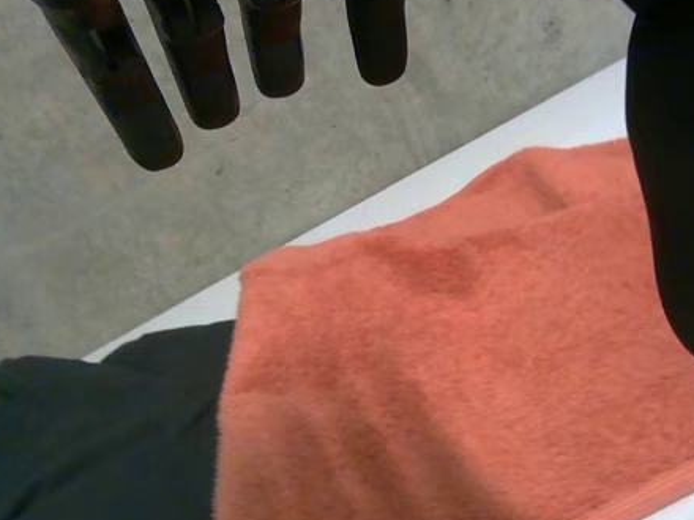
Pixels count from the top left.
Along the viewing direction, how far away is pixel <30, 347>?
A: 25.1in
B: 44.5in
A: 25.1in
Tell me which of pixel <119, 156> and the dark garment at <41, 516> is more distant from the lens.
A: the dark garment at <41, 516>
B: pixel <119, 156>
B: pixel <119, 156>
In this picture, how far from the camera is pixel <462, 178>?
A: 75.2in
B: 42.3in
C: 23.8in
C: 23.8in
depth from camera for pixel <486, 120>
A: 28.6in
B: 42.7in
A: 28.6in
What's the distance to pixel <182, 497> from the camera position?
A: 1.4in
B: 5.4in
C: 2.8in
D: 10.5in
D: 10.5in
i need the depth for pixel <469, 161>
A: 14.9in
B: 25.6in
B: 25.6in
Give me the range from the camera to pixel <117, 314>.
A: 25.8in
B: 256.2in
C: 119.2in
D: 55.5in
A: 25.8in
